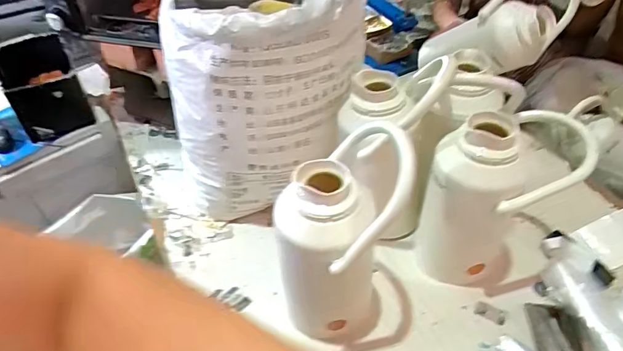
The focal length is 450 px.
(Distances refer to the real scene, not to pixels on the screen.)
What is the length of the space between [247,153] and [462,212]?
1.369 ft

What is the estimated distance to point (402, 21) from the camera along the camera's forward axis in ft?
4.38

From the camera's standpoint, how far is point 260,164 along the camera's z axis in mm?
918

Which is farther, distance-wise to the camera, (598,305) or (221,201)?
(221,201)

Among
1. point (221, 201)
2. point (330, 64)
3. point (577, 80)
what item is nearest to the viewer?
point (330, 64)

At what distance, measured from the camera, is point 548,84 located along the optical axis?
5.024ft

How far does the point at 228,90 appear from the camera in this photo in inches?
30.95

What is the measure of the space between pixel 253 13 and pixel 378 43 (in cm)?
91.8

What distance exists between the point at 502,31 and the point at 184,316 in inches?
40.93

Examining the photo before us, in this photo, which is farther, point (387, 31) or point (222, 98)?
point (387, 31)

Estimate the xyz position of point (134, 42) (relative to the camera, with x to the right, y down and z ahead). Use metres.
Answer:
(-0.443, -0.332, 1.131)

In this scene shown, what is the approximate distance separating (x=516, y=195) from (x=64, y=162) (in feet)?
3.94

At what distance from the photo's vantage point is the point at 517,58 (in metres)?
1.11

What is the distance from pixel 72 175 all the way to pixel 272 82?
0.85m

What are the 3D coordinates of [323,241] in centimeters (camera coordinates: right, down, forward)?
(1.7, 9.3, 64.3)

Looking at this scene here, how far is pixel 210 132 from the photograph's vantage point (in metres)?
0.88

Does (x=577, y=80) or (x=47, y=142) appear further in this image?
(x=577, y=80)

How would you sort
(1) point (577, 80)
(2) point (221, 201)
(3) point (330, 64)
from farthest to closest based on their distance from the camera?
(1) point (577, 80)
(2) point (221, 201)
(3) point (330, 64)

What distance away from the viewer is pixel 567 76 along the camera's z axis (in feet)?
4.96

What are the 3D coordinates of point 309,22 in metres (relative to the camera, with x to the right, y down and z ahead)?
(-0.002, -0.240, 0.709)

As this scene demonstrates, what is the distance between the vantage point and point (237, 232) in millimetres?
1037

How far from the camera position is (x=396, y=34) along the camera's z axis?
150.5 cm

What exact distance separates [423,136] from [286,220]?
0.37m
